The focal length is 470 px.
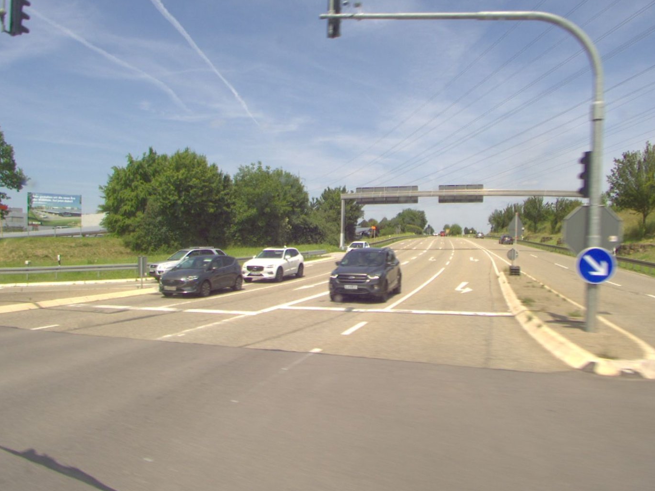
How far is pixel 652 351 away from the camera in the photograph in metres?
6.77

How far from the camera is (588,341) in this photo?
763 centimetres

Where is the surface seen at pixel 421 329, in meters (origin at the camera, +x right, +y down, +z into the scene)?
(1.92, 1.67, 9.66)

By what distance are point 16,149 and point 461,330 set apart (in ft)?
164

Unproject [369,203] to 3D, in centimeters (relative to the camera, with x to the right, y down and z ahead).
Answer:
(516, -493, 5799)

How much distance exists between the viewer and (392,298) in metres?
16.1

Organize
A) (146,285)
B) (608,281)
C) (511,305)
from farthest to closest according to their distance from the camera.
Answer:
(146,285) > (511,305) > (608,281)

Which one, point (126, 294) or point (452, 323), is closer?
point (452, 323)

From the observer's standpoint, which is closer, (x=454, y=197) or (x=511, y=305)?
(x=511, y=305)

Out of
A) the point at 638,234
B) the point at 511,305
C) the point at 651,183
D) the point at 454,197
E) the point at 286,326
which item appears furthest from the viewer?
the point at 454,197

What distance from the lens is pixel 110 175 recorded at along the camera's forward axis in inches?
1777

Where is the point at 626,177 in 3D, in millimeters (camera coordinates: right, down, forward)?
(25321, -5501, 40395)

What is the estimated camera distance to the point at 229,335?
9.11 meters

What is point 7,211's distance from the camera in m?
46.0

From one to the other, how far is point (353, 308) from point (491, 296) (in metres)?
5.70

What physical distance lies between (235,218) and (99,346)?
3983 cm

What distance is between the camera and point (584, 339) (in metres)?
7.69

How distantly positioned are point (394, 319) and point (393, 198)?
4704 centimetres

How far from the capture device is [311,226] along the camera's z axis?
57.3m

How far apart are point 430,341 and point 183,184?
36.5 meters

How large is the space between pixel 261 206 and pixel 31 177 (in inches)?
894

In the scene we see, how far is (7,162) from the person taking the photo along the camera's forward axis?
45231 mm
